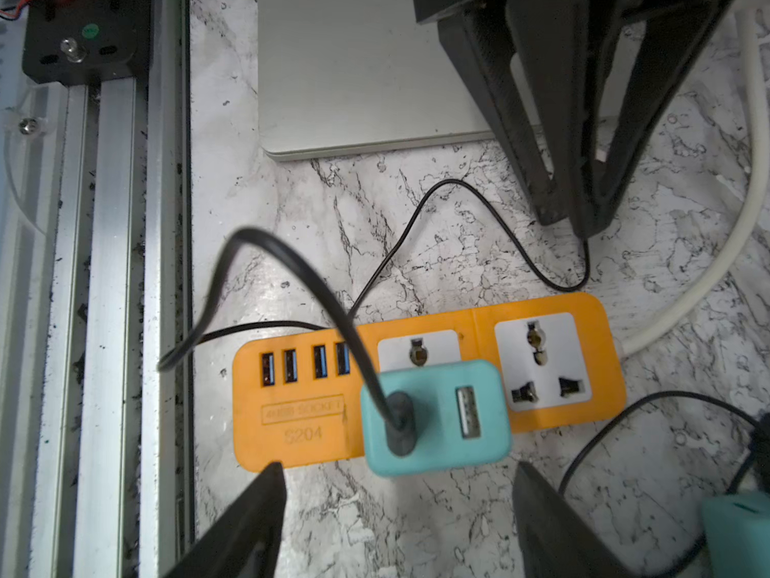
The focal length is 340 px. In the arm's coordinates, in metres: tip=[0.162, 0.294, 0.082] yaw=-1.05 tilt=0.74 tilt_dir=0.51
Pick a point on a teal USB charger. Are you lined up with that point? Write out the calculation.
Teal USB charger: at (456, 394)
Going straight down, the gripper lands at: (403, 487)
Offset right in the picture ≈ 0.013 m
Offset up in the picture ≈ 0.023 m
Picture right, in the arm's axes = (cos(yaw), sin(yaw)) = (cos(-1.05), sin(-1.05)) = (0.498, -0.867)
Picture up, in the arm's axes = (-sin(yaw), cos(yaw)) = (0.867, 0.498)
Move = offset right × picture right + offset up × picture up = 0.013 × (0.498, -0.867) + 0.023 × (0.867, 0.498) = (0.026, 0.000) m
Goal = tip + move = (0.162, 0.294) + (0.026, 0.000) = (0.188, 0.294) m
Length of the move = √(0.026² + 0.000²) = 0.026 m
Lined up (within 0.02 m)? 0.026 ≥ 0.02, so no
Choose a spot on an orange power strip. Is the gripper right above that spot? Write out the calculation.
Orange power strip: at (295, 375)
Going straight down, the gripper lands at: (403, 487)
Offset right in the picture ≈ -0.045 m
Offset up in the picture ≈ 0.030 m
Picture right, in the arm's axes = (cos(yaw), sin(yaw)) = (cos(-1.05), sin(-1.05)) = (0.498, -0.867)
Picture up, in the arm's axes = (-sin(yaw), cos(yaw)) = (0.867, 0.498)
Move = offset right × picture right + offset up × picture up = -0.045 × (0.498, -0.867) + 0.030 × (0.867, 0.498) = (0.004, 0.054) m
Goal = tip + move = (0.162, 0.294) + (0.004, 0.054) = (0.166, 0.348) m
Length of the move = √(0.004² + 0.054²) = 0.054 m
Lined up (within 0.02 m)? 0.054 ≥ 0.02, so no
